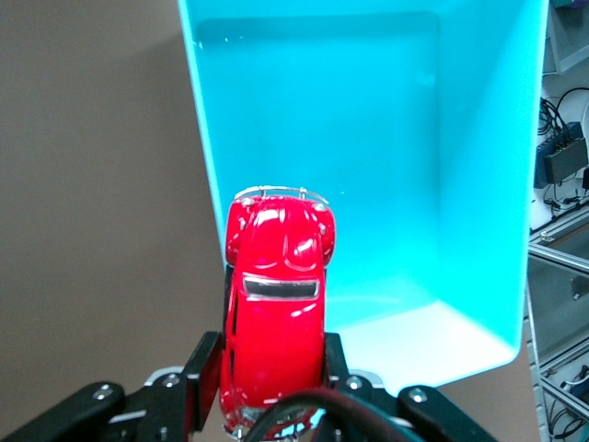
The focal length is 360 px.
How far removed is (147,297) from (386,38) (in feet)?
0.991

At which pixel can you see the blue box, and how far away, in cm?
[479,184], 32.1 cm

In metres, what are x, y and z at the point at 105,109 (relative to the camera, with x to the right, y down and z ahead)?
(-0.137, -0.081, 0.254)

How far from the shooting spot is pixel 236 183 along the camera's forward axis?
0.979 feet

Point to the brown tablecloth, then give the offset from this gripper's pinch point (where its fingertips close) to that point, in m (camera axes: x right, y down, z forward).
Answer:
[93,184], offset (-0.140, -0.088, 0.098)

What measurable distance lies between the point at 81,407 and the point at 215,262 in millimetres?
199

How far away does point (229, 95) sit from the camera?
0.927 ft

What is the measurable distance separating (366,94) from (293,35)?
82 mm

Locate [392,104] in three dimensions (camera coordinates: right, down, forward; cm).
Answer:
(8.9, -11.0, 33.0)

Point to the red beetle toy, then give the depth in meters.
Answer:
(277, 305), 0.131 meters

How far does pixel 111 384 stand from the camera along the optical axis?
0.113m

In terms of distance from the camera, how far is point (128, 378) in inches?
11.83

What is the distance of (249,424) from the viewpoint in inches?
5.17

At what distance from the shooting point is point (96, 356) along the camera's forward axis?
11.38 inches

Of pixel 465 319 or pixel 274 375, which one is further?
pixel 465 319

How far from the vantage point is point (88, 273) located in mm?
274

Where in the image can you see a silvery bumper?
(283,189)

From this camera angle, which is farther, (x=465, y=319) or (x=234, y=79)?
(x=465, y=319)

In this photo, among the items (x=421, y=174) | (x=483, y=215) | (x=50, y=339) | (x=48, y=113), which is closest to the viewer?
(x=48, y=113)

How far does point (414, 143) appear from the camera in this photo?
0.347 m

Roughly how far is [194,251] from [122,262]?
0.055 meters
